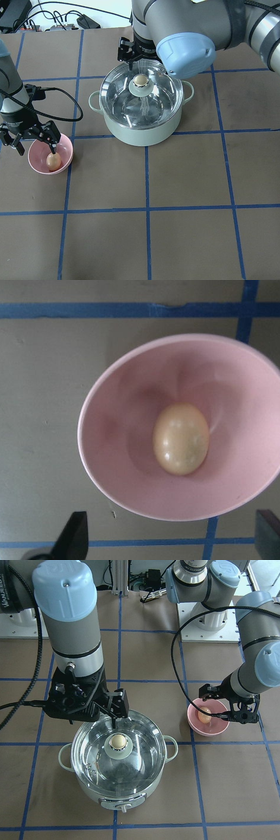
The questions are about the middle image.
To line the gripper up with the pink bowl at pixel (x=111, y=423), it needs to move 3.9 cm to the left.
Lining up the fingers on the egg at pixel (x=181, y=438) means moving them 1.1 cm to the right and 4.0 cm up.
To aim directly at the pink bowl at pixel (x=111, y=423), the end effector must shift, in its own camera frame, up.
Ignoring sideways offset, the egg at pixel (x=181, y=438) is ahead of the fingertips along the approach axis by 3.6 cm.
